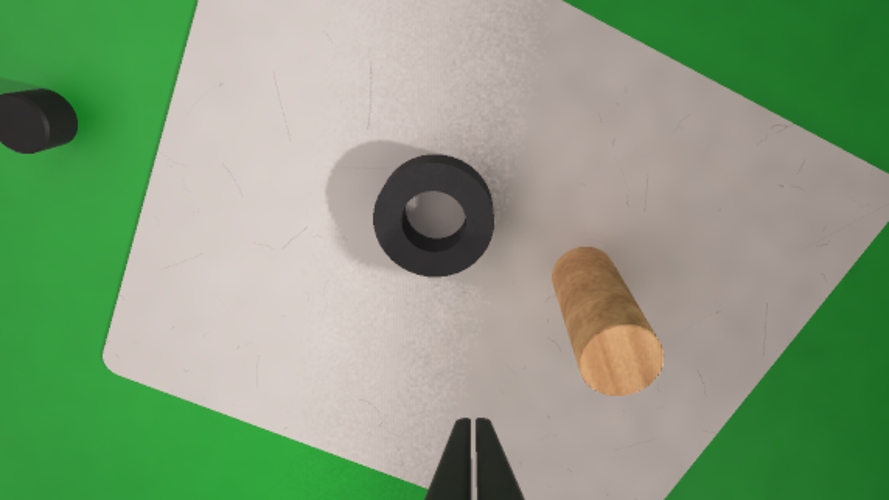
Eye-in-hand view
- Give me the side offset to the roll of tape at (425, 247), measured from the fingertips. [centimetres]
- Left: 2.3 centimetres
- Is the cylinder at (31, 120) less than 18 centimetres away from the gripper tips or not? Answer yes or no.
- No
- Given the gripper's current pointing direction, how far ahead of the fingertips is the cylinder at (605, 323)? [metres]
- 0.089 metres
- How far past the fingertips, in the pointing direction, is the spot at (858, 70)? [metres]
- 0.166 metres
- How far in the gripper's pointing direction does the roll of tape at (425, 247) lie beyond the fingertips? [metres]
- 0.153 metres
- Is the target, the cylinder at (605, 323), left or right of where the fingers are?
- Right
